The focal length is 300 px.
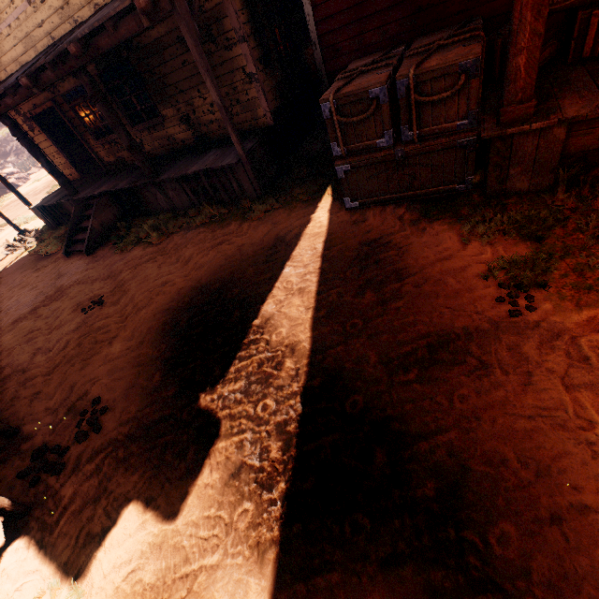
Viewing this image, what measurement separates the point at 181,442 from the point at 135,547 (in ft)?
3.04

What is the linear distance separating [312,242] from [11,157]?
135 feet

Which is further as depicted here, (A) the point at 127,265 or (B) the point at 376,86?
(A) the point at 127,265

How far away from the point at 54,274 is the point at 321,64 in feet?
28.3

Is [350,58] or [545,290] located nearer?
[545,290]

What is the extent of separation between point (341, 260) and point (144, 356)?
11.0ft

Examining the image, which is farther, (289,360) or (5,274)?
(5,274)

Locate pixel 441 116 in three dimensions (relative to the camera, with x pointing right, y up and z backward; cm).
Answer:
(195, 252, -413)

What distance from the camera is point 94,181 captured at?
34.0 ft

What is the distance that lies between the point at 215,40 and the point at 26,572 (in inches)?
361

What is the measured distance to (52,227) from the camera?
11.8 m

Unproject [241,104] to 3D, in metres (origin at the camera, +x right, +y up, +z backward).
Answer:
(-1.46, 4.86, -7.46)

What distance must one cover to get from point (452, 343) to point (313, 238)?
9.85 ft

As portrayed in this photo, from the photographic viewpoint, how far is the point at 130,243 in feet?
25.8

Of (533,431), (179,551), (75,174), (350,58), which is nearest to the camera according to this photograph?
(533,431)

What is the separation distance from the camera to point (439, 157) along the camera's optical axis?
445 cm

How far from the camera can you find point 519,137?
12.4 feet

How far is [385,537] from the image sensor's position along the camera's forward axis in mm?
2229

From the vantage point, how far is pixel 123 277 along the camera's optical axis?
6742 mm

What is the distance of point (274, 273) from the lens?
194 inches

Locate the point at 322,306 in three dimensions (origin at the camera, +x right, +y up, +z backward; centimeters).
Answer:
(31, -10, -406)

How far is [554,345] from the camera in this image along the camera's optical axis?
273 cm

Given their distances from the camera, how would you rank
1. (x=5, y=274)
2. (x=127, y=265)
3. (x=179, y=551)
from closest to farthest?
1. (x=179, y=551)
2. (x=127, y=265)
3. (x=5, y=274)
